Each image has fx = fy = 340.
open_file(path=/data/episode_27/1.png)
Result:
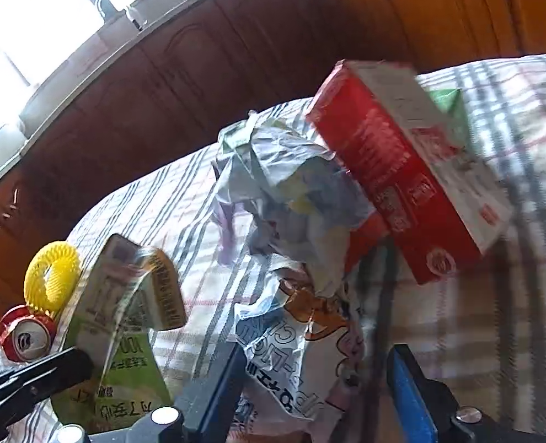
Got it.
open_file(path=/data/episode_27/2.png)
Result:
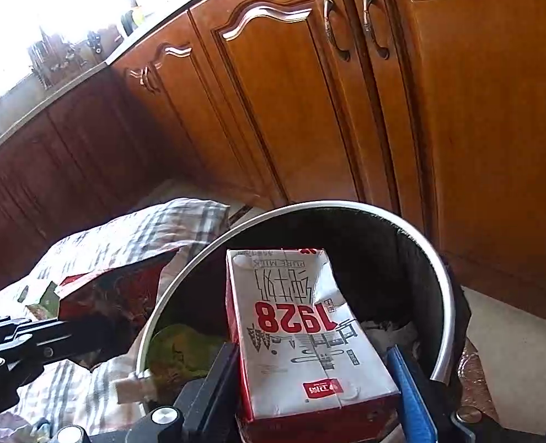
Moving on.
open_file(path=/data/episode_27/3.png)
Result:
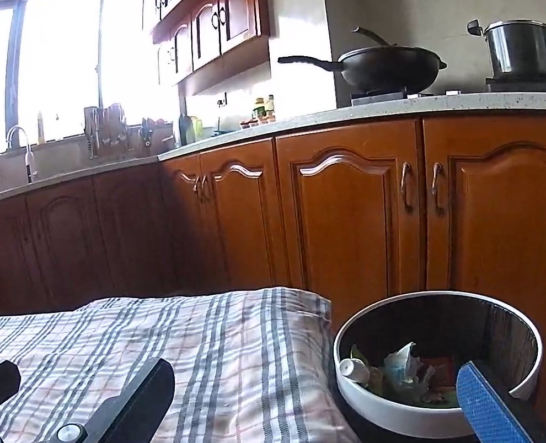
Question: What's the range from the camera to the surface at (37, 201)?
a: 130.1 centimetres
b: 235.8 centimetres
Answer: a

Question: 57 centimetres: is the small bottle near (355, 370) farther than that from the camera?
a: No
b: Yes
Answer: a

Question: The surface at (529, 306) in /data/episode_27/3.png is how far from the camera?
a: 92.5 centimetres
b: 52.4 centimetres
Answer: b

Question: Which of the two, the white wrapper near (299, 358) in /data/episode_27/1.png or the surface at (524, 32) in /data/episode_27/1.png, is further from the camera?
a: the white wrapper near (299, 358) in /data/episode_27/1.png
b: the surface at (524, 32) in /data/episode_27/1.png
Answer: b

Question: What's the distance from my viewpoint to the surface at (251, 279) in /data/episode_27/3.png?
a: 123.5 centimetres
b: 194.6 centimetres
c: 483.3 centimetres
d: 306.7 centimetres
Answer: a

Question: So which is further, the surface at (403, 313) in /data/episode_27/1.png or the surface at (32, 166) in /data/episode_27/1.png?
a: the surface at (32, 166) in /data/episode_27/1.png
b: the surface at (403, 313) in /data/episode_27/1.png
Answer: a

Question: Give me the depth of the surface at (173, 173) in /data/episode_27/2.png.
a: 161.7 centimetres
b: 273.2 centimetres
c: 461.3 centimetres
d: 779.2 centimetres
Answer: a

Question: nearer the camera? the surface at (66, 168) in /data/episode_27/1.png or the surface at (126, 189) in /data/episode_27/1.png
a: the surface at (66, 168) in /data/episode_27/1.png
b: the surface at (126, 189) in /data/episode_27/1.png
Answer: b

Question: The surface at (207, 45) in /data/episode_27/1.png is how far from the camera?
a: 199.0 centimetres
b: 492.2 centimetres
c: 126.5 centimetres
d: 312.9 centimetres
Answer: c

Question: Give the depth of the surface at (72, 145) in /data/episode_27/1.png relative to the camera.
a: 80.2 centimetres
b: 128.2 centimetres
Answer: b

